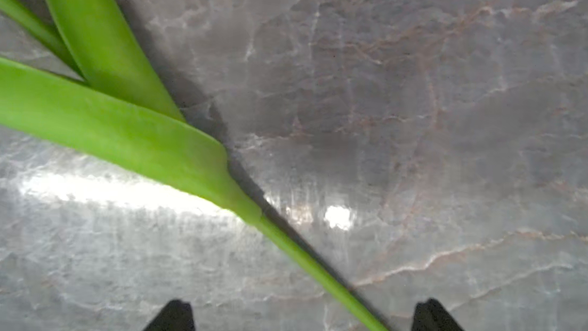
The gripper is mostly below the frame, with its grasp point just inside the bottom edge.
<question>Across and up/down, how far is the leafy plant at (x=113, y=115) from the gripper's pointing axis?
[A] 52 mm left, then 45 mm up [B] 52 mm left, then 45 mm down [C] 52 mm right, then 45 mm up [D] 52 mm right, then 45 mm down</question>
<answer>[A] 52 mm left, then 45 mm up</answer>
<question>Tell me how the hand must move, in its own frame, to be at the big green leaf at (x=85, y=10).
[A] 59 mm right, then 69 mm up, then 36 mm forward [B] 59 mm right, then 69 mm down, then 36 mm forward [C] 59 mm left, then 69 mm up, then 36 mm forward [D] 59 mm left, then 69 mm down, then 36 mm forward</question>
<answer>[C] 59 mm left, then 69 mm up, then 36 mm forward</answer>
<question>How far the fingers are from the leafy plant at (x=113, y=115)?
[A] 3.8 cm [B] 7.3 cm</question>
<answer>[B] 7.3 cm</answer>
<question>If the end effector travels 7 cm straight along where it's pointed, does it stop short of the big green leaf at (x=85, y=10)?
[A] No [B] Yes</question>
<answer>[A] No</answer>
